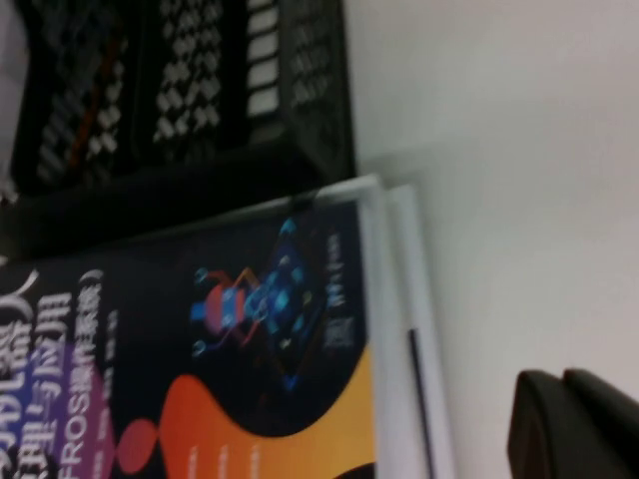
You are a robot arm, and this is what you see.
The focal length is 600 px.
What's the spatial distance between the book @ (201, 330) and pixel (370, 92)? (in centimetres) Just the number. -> 19.6
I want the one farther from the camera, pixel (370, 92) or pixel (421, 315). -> pixel (370, 92)
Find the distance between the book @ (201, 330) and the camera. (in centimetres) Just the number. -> 30.7
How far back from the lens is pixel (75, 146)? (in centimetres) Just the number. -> 41.3
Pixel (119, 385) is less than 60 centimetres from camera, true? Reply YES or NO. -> YES
